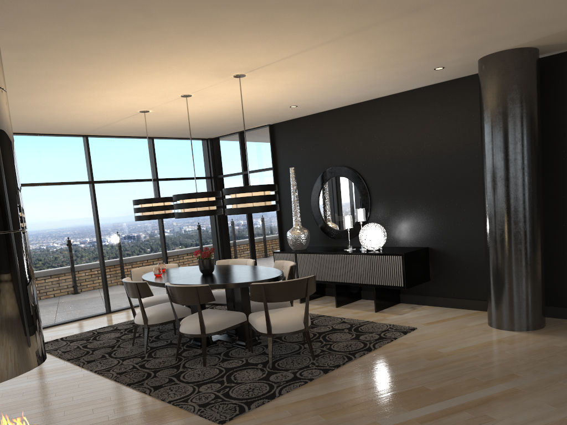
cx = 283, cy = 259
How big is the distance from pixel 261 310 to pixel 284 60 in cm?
253

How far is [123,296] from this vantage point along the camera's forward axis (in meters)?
7.82

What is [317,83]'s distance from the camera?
5319mm

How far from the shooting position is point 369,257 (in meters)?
6.14

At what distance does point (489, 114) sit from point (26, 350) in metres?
4.52

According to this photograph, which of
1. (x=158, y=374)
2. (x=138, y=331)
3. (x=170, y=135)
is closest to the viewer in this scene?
(x=158, y=374)

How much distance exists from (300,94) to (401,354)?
3.24 m

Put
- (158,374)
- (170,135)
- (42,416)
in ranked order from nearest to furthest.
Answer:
(42,416)
(158,374)
(170,135)

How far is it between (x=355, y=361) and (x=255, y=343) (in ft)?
3.89

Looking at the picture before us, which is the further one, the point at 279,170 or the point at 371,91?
the point at 279,170

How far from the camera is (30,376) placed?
15.9 feet

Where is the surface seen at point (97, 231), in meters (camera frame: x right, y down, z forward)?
(-2.85, -0.43, 7.47)

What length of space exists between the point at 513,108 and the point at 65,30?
3.90 m

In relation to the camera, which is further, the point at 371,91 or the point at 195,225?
the point at 195,225

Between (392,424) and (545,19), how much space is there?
3303mm

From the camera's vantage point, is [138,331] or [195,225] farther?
[195,225]

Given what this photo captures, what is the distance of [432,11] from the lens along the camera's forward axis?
3.43m

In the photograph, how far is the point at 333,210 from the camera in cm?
718

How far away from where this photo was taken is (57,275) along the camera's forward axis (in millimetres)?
7101

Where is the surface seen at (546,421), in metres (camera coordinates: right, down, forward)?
(1.64, 1.02, 3.06)

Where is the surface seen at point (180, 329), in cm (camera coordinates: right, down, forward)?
(-102, 69, 482)

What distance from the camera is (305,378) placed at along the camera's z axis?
410cm

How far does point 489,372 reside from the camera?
3.94 meters
